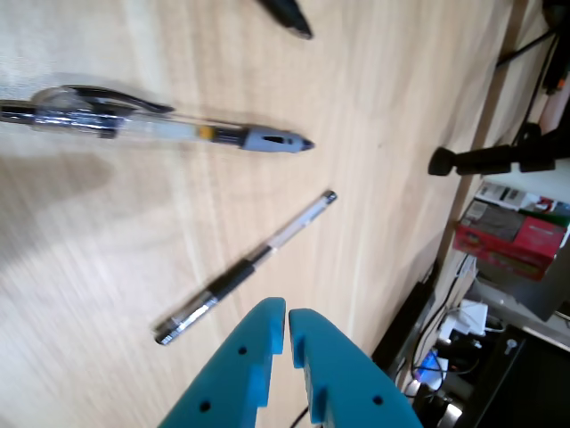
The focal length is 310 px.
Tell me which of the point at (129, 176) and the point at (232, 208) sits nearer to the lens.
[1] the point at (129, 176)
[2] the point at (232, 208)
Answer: [1]
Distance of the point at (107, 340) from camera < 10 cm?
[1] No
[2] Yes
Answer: [1]
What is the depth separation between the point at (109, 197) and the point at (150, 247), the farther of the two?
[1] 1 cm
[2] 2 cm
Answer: [2]
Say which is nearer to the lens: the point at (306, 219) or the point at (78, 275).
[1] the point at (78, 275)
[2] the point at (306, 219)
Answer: [1]
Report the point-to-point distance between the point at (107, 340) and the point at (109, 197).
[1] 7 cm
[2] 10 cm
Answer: [1]
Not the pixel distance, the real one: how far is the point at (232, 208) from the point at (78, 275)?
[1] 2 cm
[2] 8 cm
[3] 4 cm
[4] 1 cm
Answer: [2]
